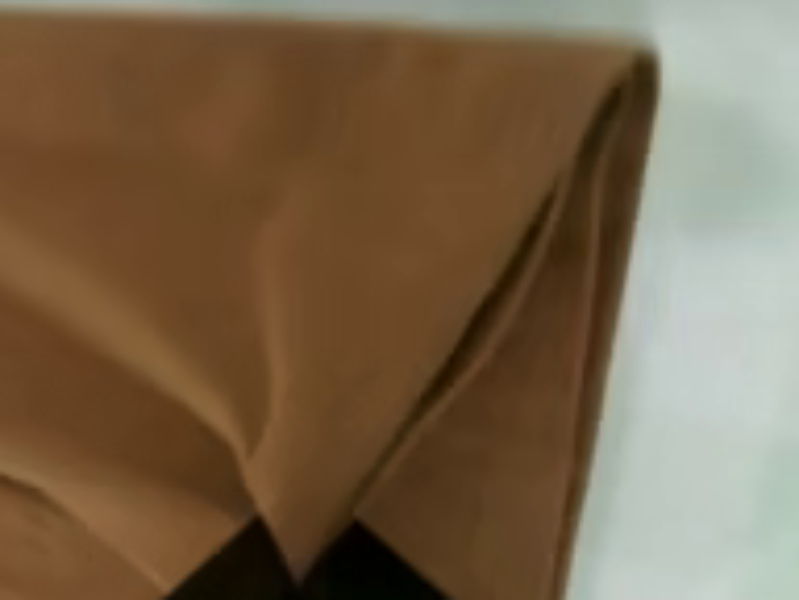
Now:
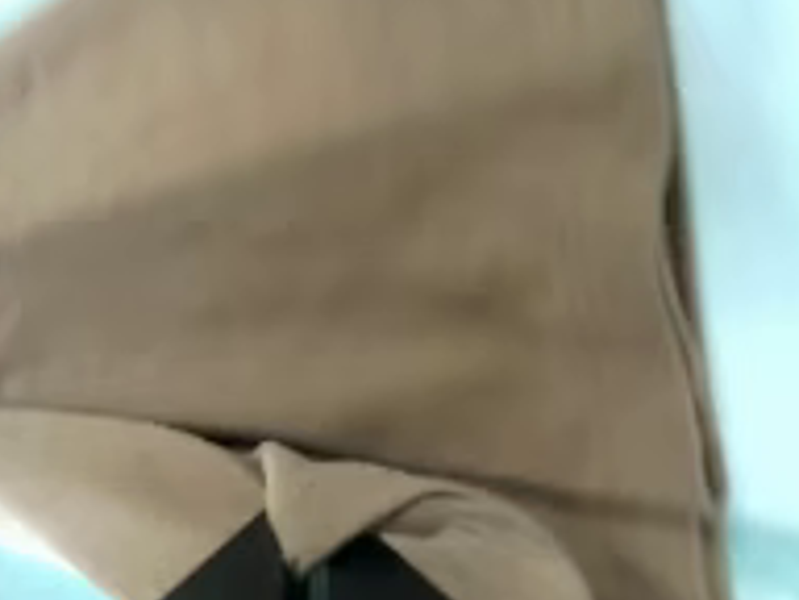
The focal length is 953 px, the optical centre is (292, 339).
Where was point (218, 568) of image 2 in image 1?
on the gripper
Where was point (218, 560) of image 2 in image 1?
on the gripper
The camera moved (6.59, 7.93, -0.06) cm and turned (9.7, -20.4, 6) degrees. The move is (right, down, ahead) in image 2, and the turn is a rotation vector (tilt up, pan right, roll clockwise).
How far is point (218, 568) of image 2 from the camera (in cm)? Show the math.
Match in image 1: it moves with the camera, so can't triangulate
Estimated depth ~ 15.5 cm
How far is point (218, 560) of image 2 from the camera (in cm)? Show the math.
Match in image 1: it moves with the camera, so can't triangulate
Estimated depth ~ 15.8 cm
